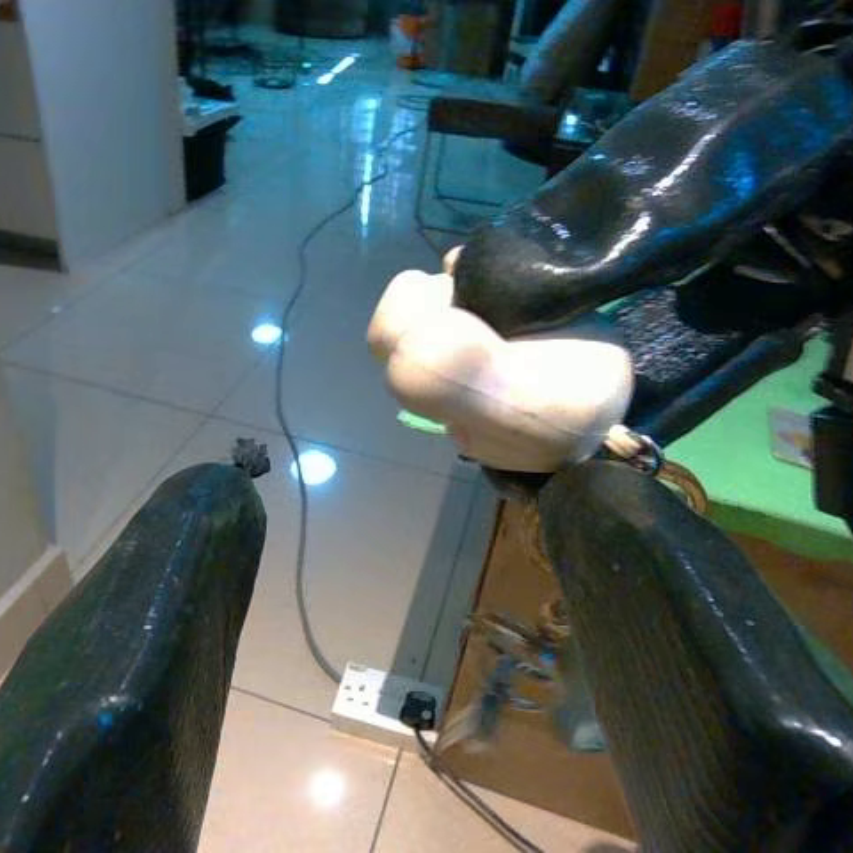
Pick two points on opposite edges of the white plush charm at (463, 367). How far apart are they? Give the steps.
Actual span: about 3.4 cm
Edge pixels: (370, 328), (609, 429)
Span in the image = sqrt((609 - 370)^2 + (429 - 328)^2) = 259 px
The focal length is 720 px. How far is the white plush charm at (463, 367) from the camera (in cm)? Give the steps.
Distance = focal length * actual span / span in the image = 720 * 3.4 / 259 = 9.5 cm
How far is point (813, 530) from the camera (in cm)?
45.6
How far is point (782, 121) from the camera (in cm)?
10.1
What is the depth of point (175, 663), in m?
0.06
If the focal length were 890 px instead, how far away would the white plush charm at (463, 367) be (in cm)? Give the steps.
Distance = focal length * actual span / span in the image = 890 * 3.4 / 259 = 11.7 cm
